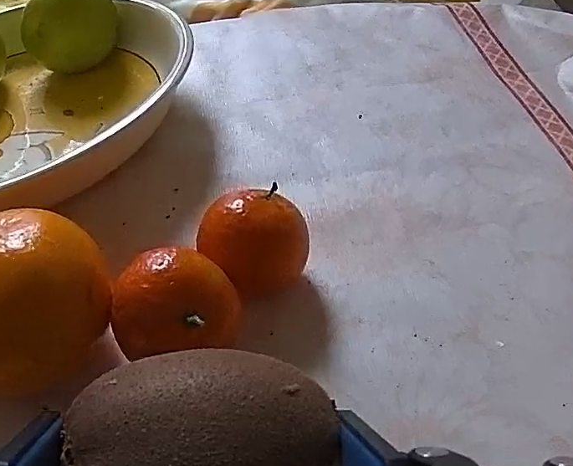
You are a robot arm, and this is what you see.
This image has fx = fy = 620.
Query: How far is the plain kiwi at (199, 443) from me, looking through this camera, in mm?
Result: Roughly 113 mm
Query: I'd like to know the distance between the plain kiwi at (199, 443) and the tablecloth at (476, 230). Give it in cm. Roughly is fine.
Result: Roughly 16 cm
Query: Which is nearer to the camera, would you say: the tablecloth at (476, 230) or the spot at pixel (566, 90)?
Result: The tablecloth at (476, 230)
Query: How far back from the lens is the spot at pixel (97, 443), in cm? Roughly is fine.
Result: Roughly 11 cm
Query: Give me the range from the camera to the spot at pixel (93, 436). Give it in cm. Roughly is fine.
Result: Roughly 11 cm
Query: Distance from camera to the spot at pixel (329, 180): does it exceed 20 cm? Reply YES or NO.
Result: YES
